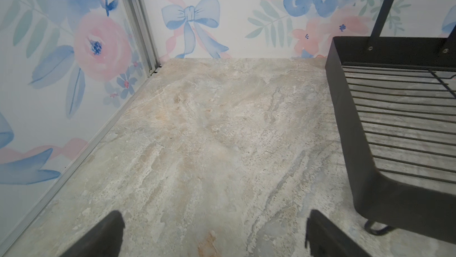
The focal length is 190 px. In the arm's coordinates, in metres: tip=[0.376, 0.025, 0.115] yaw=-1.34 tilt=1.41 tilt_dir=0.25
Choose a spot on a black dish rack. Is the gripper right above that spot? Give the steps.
Black dish rack: at (409, 86)
Spot straight below the gripper: below the picture
Offset right in the picture ~ 0.315 m
Offset up in the picture ~ 0.222 m
Picture right, in the arm's axes = (cos(yaw), sin(yaw)) = (cos(-1.34), sin(-1.34)) = (0.229, -0.973)
Picture up, in the arm's axes = (-sin(yaw), cos(yaw)) = (0.973, 0.229)
Move = offset right * picture right + offset up * picture up = 0.315 * (0.229, -0.973) + 0.222 * (0.973, 0.229) = (0.288, -0.256) m
Goal = tip + move = (0.376, 0.025) + (0.288, -0.256) = (0.664, -0.231) m
Distance to move = sqrt(0.288**2 + (-0.256)**2) = 0.385 m
Lined up (within 0.02 m)? 0.385 >= 0.02, so no
